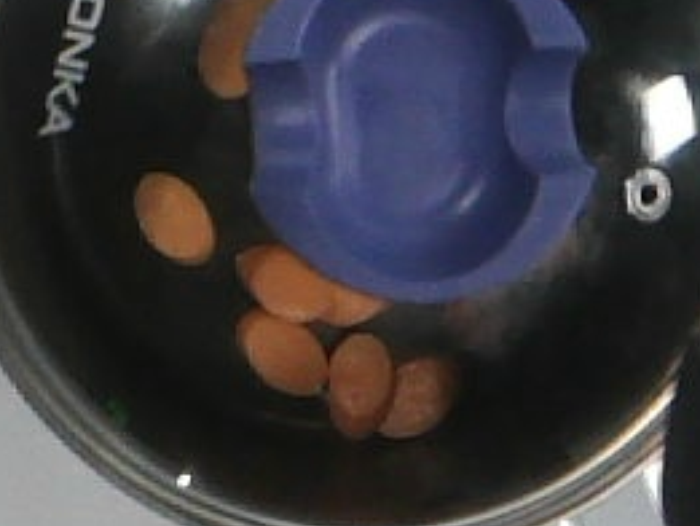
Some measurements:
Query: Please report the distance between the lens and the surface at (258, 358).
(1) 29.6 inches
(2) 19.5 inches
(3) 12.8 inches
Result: 3
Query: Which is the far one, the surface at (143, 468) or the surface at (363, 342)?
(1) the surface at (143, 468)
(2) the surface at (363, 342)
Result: 2
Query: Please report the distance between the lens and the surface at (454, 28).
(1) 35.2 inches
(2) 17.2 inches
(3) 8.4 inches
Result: 3
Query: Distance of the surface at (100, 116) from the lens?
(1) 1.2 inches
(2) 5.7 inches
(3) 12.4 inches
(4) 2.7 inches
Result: 3
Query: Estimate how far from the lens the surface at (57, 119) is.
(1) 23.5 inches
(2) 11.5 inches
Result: 2
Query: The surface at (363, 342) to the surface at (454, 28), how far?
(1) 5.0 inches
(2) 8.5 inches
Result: 1
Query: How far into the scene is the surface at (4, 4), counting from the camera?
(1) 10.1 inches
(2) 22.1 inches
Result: 1
